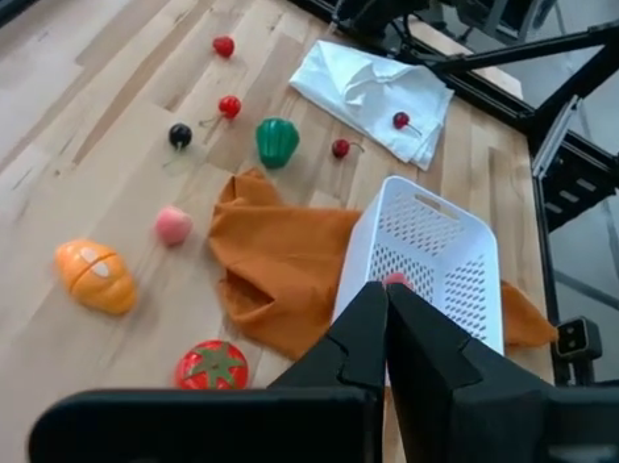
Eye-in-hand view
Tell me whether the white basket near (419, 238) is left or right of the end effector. right
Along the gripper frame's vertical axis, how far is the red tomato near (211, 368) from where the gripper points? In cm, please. down: 15.0 cm
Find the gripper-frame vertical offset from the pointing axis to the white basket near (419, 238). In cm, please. down: 12.9 cm
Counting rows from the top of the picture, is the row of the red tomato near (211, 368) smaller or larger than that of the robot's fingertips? larger
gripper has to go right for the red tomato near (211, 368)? no
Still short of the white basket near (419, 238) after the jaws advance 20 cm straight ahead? yes
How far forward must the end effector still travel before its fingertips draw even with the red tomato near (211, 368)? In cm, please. 16.6 cm
